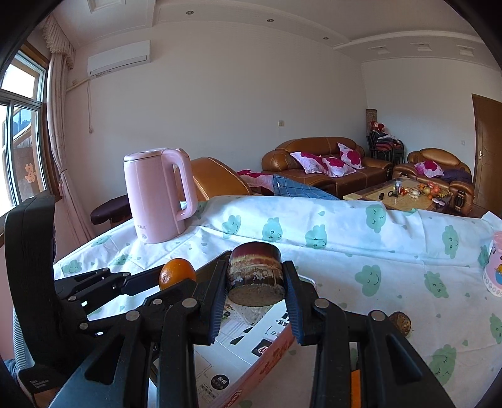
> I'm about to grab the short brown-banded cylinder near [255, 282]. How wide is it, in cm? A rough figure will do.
About 3 centimeters.
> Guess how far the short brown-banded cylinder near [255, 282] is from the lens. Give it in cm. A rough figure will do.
It's 9 centimeters away.
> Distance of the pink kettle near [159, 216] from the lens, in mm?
412 millimeters or so.
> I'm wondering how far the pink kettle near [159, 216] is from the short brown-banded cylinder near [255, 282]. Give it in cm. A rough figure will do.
It's about 39 centimeters.
